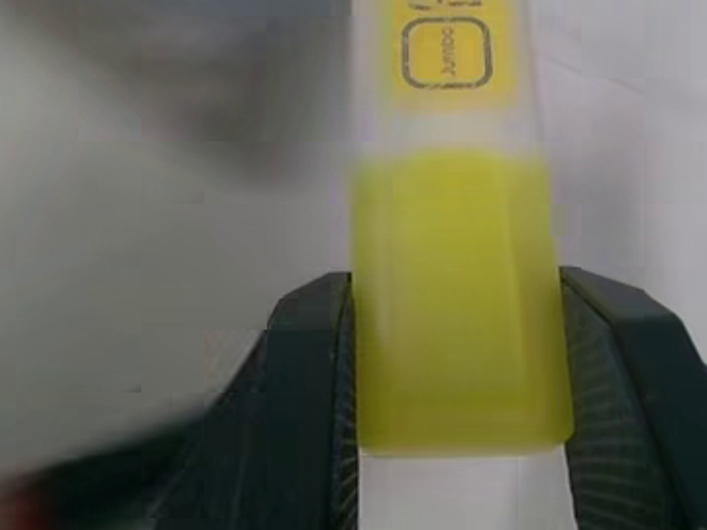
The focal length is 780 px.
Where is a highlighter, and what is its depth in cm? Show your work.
Position in the image: (446, 116)
Endpoints: (355, 112), (534, 106)
Span in the image = √((534 − 355)² + (112 − 106)²) = 179 px
Actual span ≈ 2.3 cm
Distance = focal length × actual span ÷ span in the image = 780 × 2.3 ÷ 179 = 10.0 cm
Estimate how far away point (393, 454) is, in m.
0.085
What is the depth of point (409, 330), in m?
0.087
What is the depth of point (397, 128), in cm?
9.7
